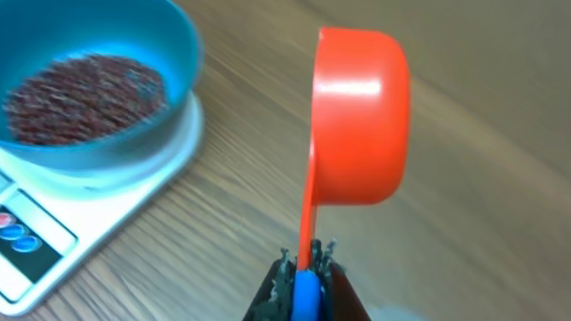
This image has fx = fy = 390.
Distance between end-effector fingertips and the small white scale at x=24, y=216? I need it in cm.
The distance from the fingertips to the small white scale is 29.3 cm.
how much further does the gripper need to advance to be level with the red-orange scoop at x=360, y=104
I need it in cm.
The red-orange scoop lies ahead of the gripper tips, along the gripper axis, by 3.4 cm.
Before approaching the red-orange scoop, how far must I move horizontally and vertically to be lined up? I need it in cm.
The sideways and vertical offset from the gripper's axis to the red-orange scoop is 1.2 cm right and 3.3 cm up.
